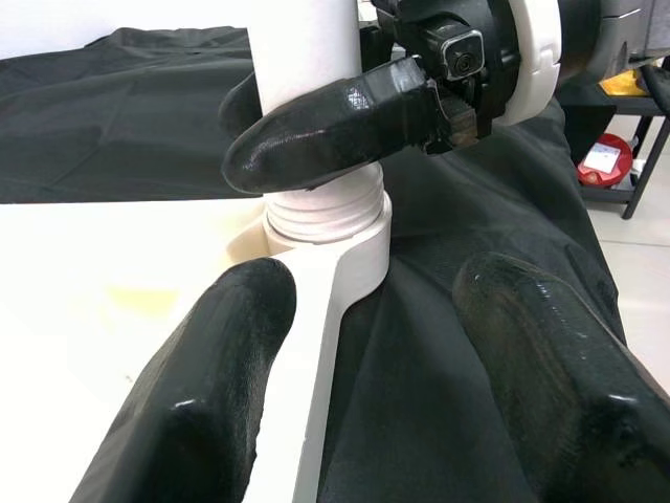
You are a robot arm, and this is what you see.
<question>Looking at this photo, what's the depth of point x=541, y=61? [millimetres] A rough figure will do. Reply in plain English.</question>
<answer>Depth: 126 millimeters.</answer>
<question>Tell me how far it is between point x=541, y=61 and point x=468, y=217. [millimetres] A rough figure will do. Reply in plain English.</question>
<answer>About 108 millimeters apart.</answer>
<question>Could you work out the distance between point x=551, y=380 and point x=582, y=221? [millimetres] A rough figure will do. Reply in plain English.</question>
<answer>Just about 198 millimeters.</answer>
